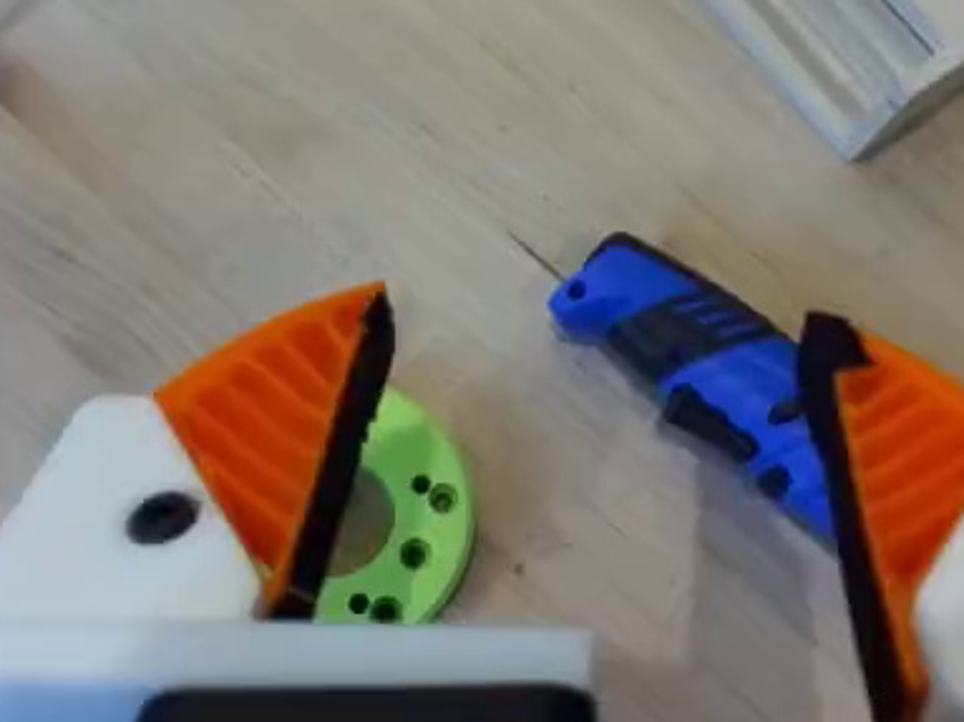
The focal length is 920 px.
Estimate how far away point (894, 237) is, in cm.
39.5
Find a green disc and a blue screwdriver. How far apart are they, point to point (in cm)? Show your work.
Green disc: pixel (403, 519), depth: about 29.3 cm
Blue screwdriver: pixel (698, 373), depth: about 31.4 cm
Gap in the image plane: about 10.6 cm
Depth gap = 31.4 - 29.3 = 2.1 cm
Straight-line distance = sqrt(gap in the image plane^2 + depth gap^2) = sqrt(10.6^2 + 2.1^2) = 10.8 cm
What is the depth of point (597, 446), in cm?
33.5
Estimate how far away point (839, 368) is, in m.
0.191
